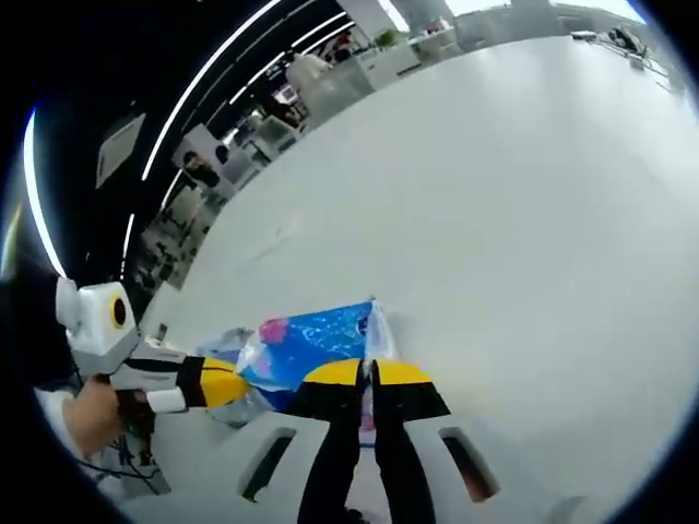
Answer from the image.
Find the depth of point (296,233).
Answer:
Approximately 34 centimeters
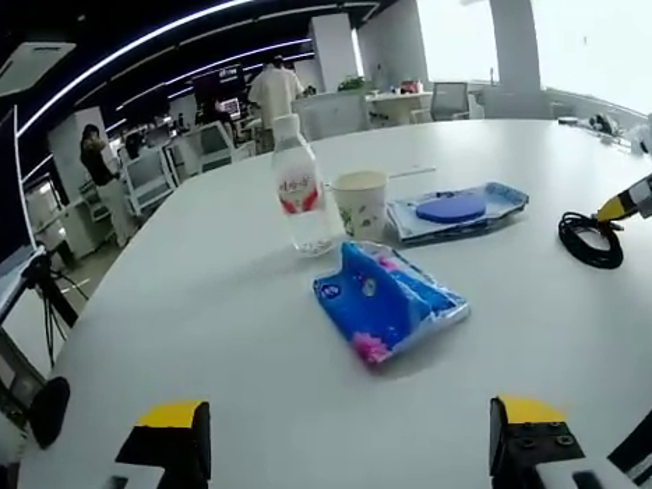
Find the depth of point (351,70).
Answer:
Approximately 522 centimeters
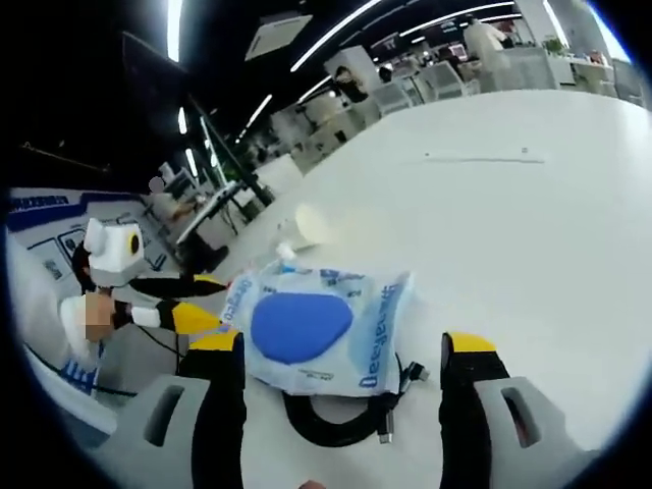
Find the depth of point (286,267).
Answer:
Approximately 26 centimeters
